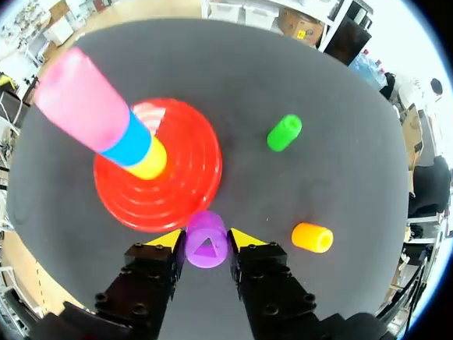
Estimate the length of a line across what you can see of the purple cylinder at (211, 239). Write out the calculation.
Actual size ≈ 2.9 cm
Edge pixels: (186, 239), (228, 239)
Apparent size = 228 - 186 = 42 px
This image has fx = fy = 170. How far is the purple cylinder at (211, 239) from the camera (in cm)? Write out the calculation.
Depth = focal length * actual size / apparent size = 170 * 2.9 / 42 = 11.7 cm
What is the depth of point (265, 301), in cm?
5.1
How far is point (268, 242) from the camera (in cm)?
18.5
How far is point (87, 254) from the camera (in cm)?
17.8
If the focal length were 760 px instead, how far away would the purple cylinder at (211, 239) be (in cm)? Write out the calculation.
Depth = focal length * actual size / apparent size = 760 * 2.9 / 42 = 52.5 cm
